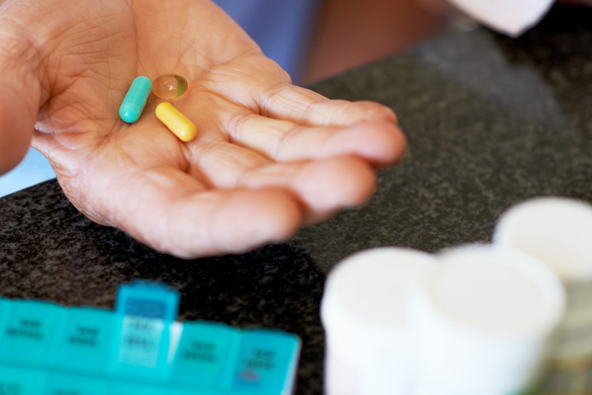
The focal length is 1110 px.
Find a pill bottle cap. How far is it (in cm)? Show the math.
Pixel: (484, 314)
Edges: (414, 336), (562, 290)
Size in pixels = sqrt((562 - 414)**2 + (336 - 290)**2) = 155 px
True size ~ 4.9 cm
Depth = focal length * true size / size in pixels = 1110 * 4.9 / 155 = 35.1 cm
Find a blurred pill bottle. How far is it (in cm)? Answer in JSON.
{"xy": [369, 353], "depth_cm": 37.7}
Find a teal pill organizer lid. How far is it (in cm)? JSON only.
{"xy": [84, 370], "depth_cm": 41.4}
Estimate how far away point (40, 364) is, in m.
0.416
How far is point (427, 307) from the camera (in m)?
0.349
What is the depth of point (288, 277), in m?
0.497
